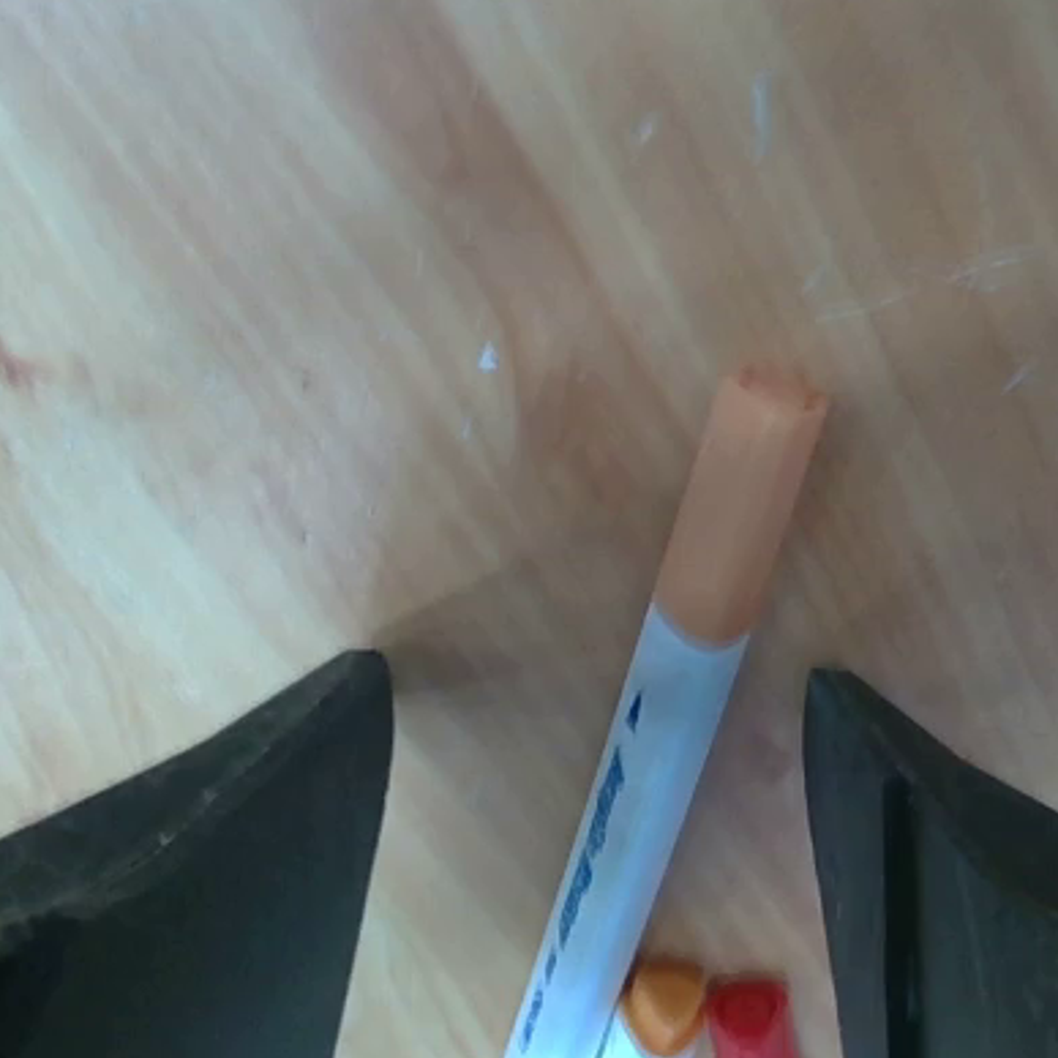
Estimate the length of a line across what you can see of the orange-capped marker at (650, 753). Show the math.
Actual span ~ 1.3 cm
Opposite edges: (605, 738), (701, 770)
Span in pixels = sqrt((701 - 605)**2 + (770 - 738)**2) = 101 px
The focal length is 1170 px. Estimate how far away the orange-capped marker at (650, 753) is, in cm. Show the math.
Depth = focal length * actual span / span in pixels = 1170 * 1.3 / 101 = 15.1 cm
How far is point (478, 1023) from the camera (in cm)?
18.0
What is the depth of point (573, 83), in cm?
11.9
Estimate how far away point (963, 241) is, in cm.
12.5
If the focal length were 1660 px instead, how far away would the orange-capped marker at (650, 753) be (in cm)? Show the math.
Depth = focal length * actual span / span in pixels = 1660 * 1.3 / 101 = 21.4 cm
